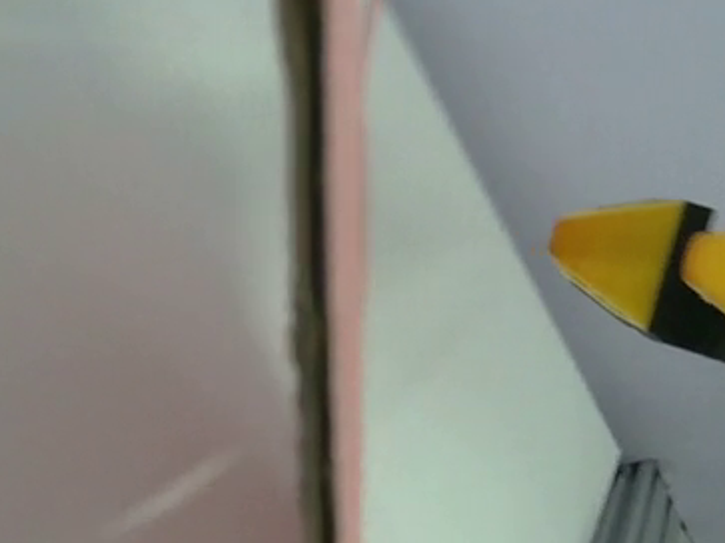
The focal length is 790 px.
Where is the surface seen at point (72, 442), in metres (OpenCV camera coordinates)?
(-0.097, 0.057, 0.253)

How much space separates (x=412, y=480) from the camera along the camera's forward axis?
0.418m

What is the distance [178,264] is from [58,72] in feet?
0.306

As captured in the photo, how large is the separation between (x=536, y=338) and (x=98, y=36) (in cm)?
44.8

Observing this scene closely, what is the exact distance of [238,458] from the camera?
1.033 ft

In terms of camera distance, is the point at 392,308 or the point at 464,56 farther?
the point at 464,56

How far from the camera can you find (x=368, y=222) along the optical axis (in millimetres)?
500

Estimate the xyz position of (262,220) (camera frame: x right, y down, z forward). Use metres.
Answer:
(-0.052, -0.026, 0.403)

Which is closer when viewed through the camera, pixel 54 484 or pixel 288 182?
pixel 54 484

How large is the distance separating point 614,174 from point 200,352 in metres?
0.501

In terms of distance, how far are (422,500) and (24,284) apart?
245mm

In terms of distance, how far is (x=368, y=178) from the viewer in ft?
1.723

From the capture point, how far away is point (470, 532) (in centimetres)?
44.7

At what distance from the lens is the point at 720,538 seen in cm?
74.9

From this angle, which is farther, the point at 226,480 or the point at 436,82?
the point at 436,82

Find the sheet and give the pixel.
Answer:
(326,148)

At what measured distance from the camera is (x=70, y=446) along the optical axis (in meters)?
0.251

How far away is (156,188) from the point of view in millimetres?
345
